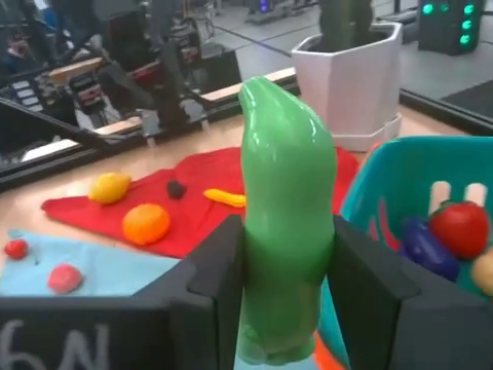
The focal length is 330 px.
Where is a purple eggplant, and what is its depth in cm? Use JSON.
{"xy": [422, 250], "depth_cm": 26.2}
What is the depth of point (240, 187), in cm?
44.2
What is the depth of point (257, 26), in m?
5.233
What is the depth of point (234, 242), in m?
0.087
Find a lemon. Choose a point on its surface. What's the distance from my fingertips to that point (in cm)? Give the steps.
Where the fingertips would meet: at (281, 239), depth ~ 10.9 cm
Lemon: at (110, 188), depth ~ 47.0 cm
Forward = object depth - fingertip depth = 47.0 - 10.9 = 36.1 cm
Right of the fingertips ~ -20.7 cm
Down from the fingertips ~ -1.0 cm
Distance = sqrt(forward**2 + right**2 + down**2) = sqrt(36.1**2 + (-20.7)**2 + (-1.0)**2) = 41.6 cm
